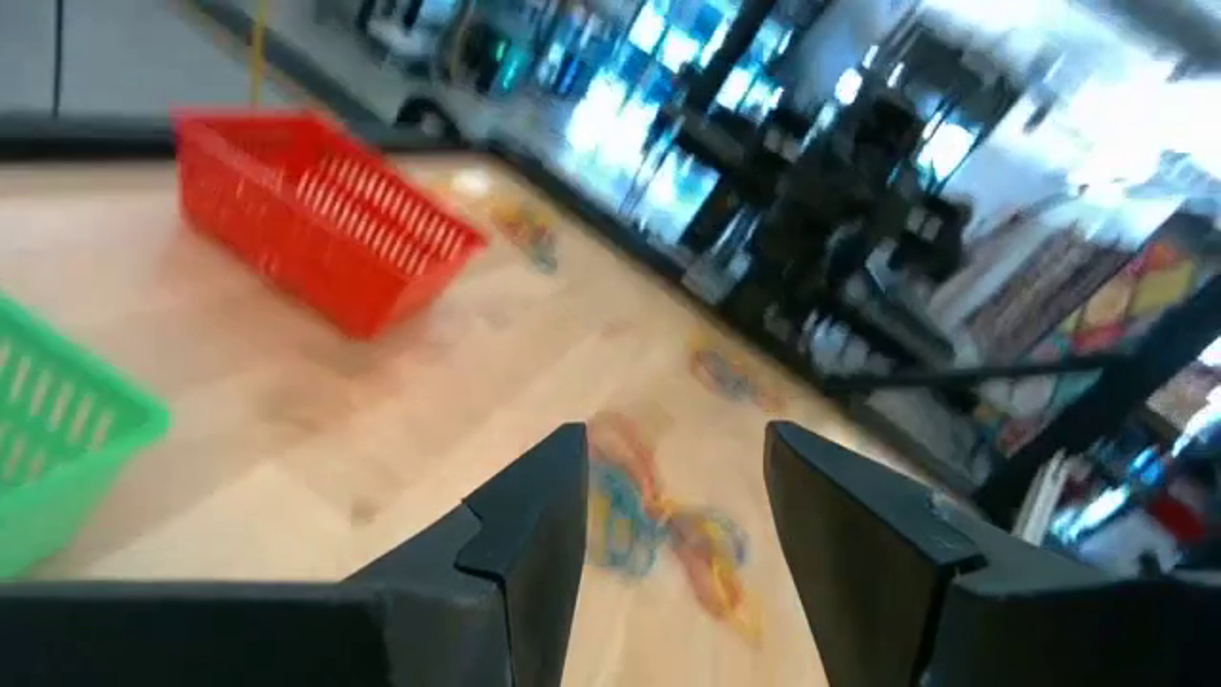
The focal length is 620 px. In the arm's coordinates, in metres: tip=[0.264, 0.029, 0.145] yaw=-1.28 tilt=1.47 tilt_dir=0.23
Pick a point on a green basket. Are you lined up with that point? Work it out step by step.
Green basket: at (79, 416)
Going straight down, the gripper lands: below the image
Error right in the image ~ -0.124 m
Error up in the image ~ 0.057 m
Image right, in the arm's axes = (cos(yaw), sin(yaw)) = (cos(-1.28), sin(-1.28)) = (0.287, -0.958)
Image up, in the arm's axes = (-sin(yaw), cos(yaw)) = (0.958, 0.287)
Move = error right * image right + error up * image up = -0.124 * (0.287, -0.958) + 0.057 * (0.958, 0.287) = (0.019, 0.135) m
Goal = tip + move = (0.264, 0.029) + (0.019, 0.135) = (0.283, 0.164) m
Length of the move = sqrt(0.019**2 + 0.135**2) = 0.136 m
Lined up (within 0.02 m)? 0.136 >= 0.02, so no
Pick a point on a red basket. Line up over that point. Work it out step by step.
Red basket: at (325, 249)
Going straight down, the gripper lands: below the image
Error right in the image ~ -0.121 m
Error up in the image ~ 0.218 m
Image right, in the arm's axes = (cos(yaw), sin(yaw)) = (cos(-1.28), sin(-1.28)) = (0.287, -0.958)
Image up, in the arm's axes = (-sin(yaw), cos(yaw)) = (0.958, 0.287)
Move = error right * image right + error up * image up = -0.121 * (0.287, -0.958) + 0.218 * (0.958, 0.287) = (0.174, 0.178) m
Goal = tip + move = (0.264, 0.029) + (0.174, 0.178) = (0.438, 0.207) m
Length of the move = sqrt(0.174**2 + 0.178**2) = 0.249 m
Lined up already (within 0.02 m)? 0.249 >= 0.02, so no
